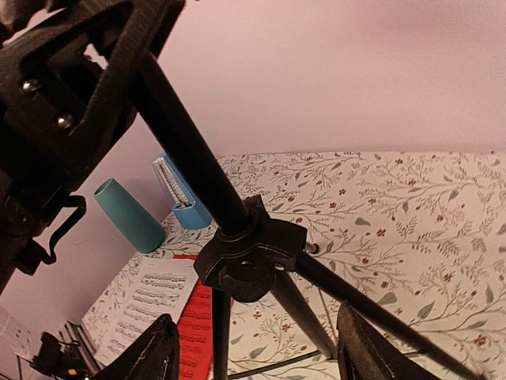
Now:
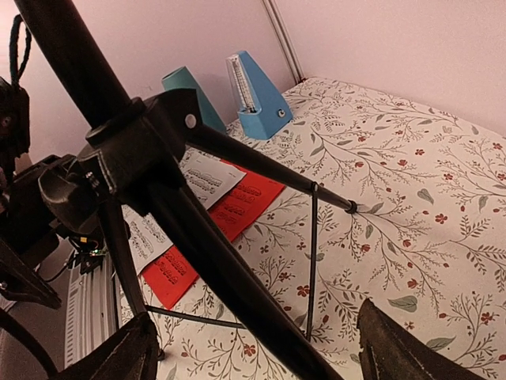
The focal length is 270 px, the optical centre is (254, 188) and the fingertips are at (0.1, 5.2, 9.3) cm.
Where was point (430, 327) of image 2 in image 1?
[413, 304]
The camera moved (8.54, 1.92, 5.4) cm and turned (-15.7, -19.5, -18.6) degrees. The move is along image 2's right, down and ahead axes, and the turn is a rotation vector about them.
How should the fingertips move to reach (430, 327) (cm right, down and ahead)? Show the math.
Match in image 1: (413, 304)
Lens distortion: too large to triangulate
Depth by eye ≈ 20.7 cm
Right of the camera ≈ 17.8 cm
Down from the camera ≈ 14.0 cm
From the fingertips = (right, down, depth) − fingertips = (17.8, 14.0, 20.7) − (0.1, 5.2, 9.3) = (17.7, 8.8, 11.4) cm
Between the fingers? no
